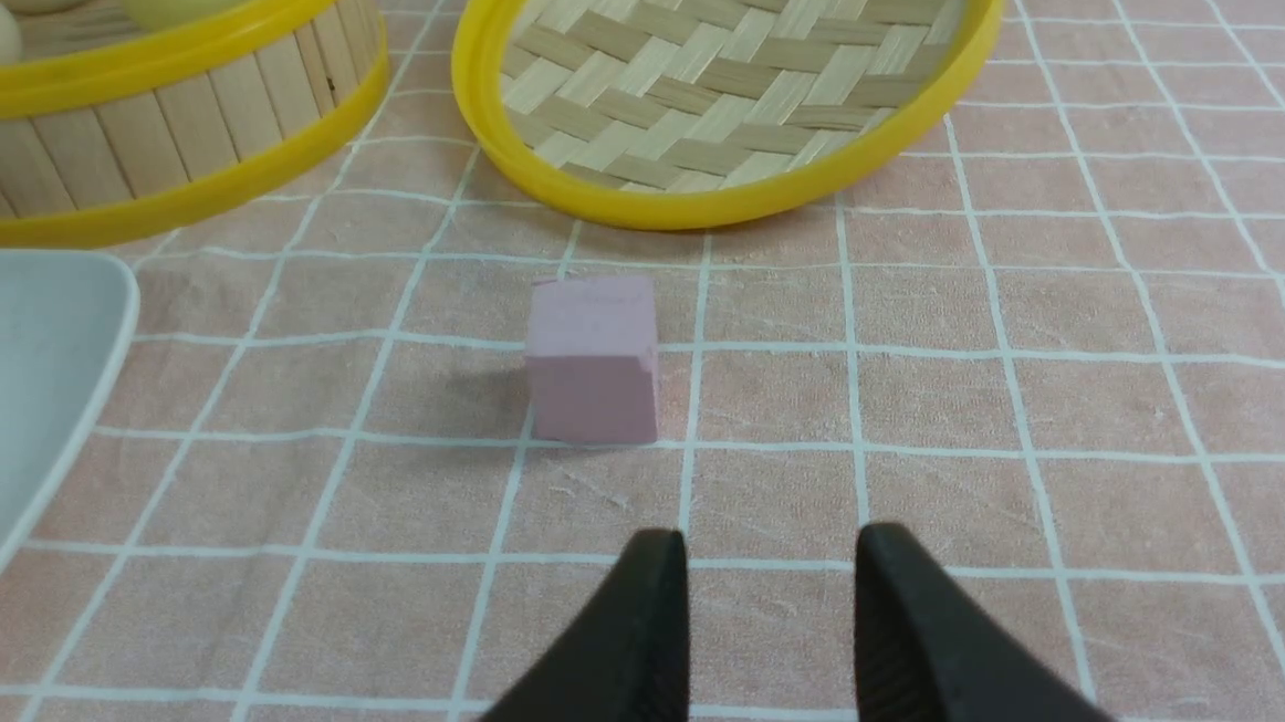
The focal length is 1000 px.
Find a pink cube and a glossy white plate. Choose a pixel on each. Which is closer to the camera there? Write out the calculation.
Pink cube: pixel (591, 342), depth ≈ 26.9 cm
Glossy white plate: pixel (70, 300), depth ≈ 31.3 cm
Compare the depths: 26.9 < 31.3
Answer: pink cube
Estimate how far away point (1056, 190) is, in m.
0.380
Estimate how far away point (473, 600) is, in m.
0.251
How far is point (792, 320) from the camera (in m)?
0.325
